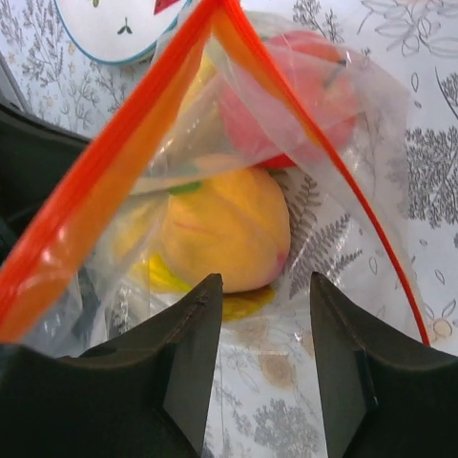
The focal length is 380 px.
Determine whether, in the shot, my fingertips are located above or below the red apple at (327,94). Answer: below
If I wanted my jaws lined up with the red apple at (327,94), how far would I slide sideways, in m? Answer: right by 0.028 m
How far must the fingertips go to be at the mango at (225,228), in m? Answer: 0.052 m
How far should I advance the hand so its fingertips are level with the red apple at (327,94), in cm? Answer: 8.0 cm
